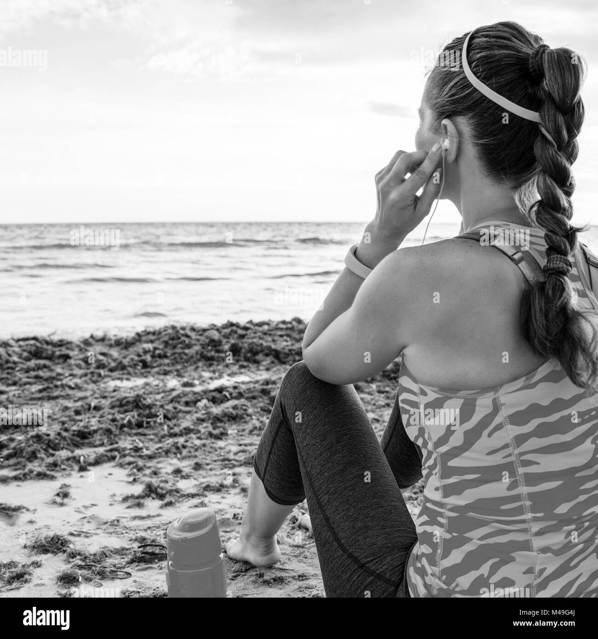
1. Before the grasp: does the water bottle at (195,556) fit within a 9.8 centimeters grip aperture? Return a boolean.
True
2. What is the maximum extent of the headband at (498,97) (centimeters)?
About 16.9 centimeters
